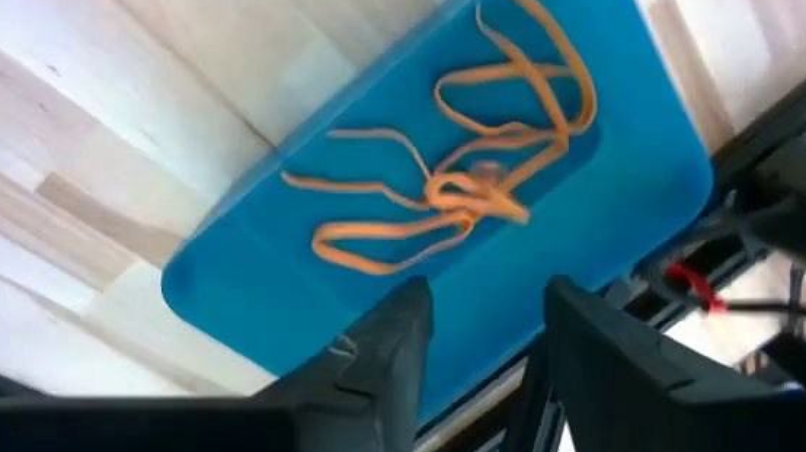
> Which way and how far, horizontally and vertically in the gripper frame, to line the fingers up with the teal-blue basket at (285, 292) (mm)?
Left: 96 mm and down: 65 mm.
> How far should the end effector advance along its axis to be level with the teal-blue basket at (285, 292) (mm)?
Roughly 119 mm.
